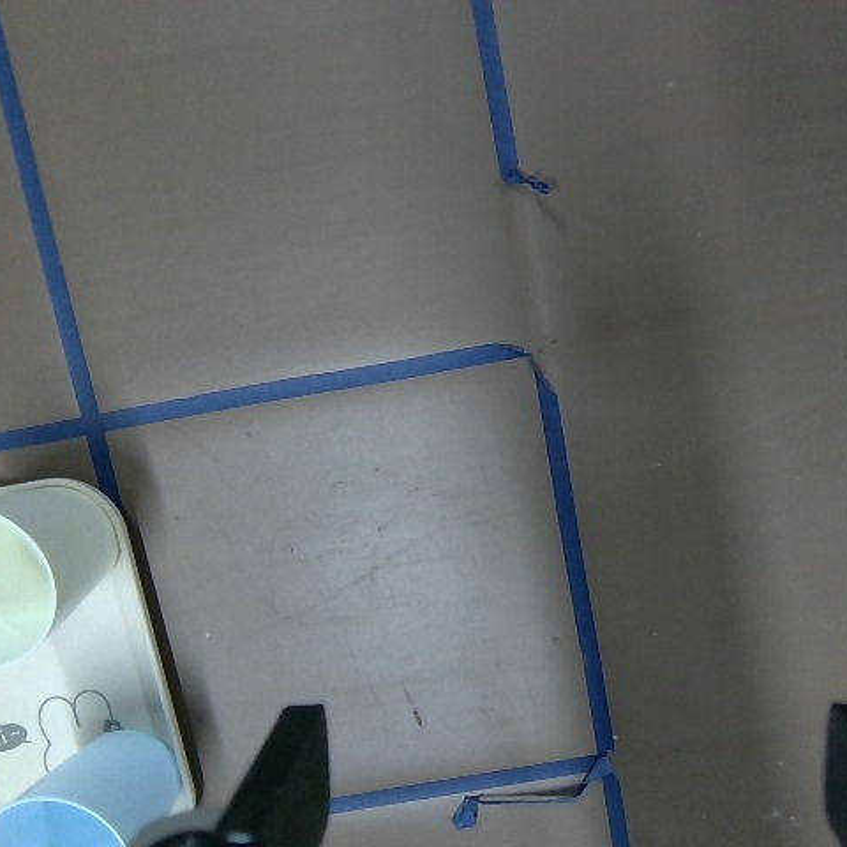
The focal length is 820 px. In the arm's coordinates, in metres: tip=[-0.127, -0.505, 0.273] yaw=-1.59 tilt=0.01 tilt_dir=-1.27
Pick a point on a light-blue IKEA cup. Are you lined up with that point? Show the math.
Light-blue IKEA cup: pixel (119, 784)
Where the gripper would land: (542, 477)
Error right in the picture: about -0.216 m
Error up in the picture: about -0.143 m
Picture right, in the arm's axes = (cos(yaw), sin(yaw)) = (cos(-1.59), sin(-1.59)) = (-0.019, -1.000)
Picture up, in the arm's axes = (-sin(yaw), cos(yaw)) = (1.000, -0.019)
Move = error right * picture right + error up * picture up = -0.216 * (-0.019, -1.000) + (-0.143) * (1.000, -0.019) = (-0.139, 0.219) m
Target = tip + move = (-0.127, -0.505) + (-0.139, 0.219) = (-0.266, -0.286) m
Distance to move = sqrt((-0.139)^2 + 0.219^2) = 0.259 m
Lined up (within 0.02 m)? 0.259 >= 0.02, so no
